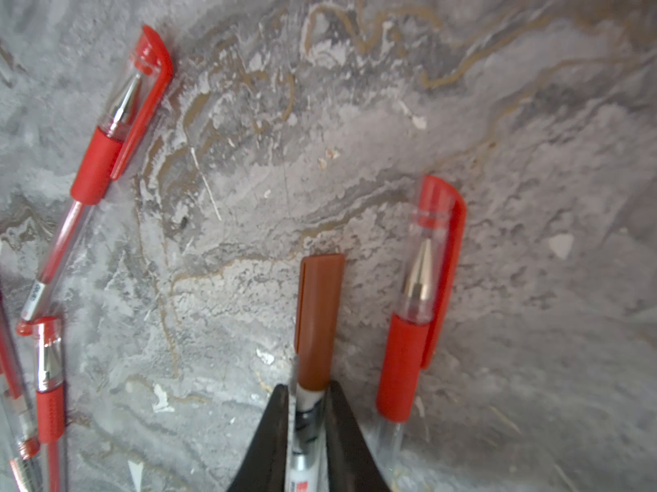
Q: Looking at this photo, what's the depth of the brown cap at 320,315?
A) 88 mm B) 200 mm C) 133 mm
A: A) 88 mm
Q: Could you work out the distance between the spot at 534,17 and the brown cap at 320,315?
A) 46 mm B) 91 mm C) 181 mm
A: B) 91 mm
Q: What distance separates the brown-capped marker at 306,429 from the camera?
A) 96 mm B) 51 mm C) 15 mm D) 27 mm
A: A) 96 mm
Q: Which has more distance from the camera: the capped red pen at 421,298 or the spot at 17,402?
A) the capped red pen at 421,298 B) the spot at 17,402
A: B) the spot at 17,402
Q: From this vantage point, how far off is the spot at 534,17?
A) 69 mm B) 100 mm C) 48 mm D) 33 mm
A: A) 69 mm
Q: Would the spot at 560,439 be more than 50 mm from the camera in this shot?
A) Yes B) No
A: A) Yes
Q: How much distance lies between the brown-capped marker at 306,429 and the capped red pen at 421,298, point to point?
A) 86 mm B) 60 mm
A: B) 60 mm
Q: Answer this for the image: the spot at 370,33 closer to the camera than the spot at 129,405?
A) No B) Yes
A: B) Yes
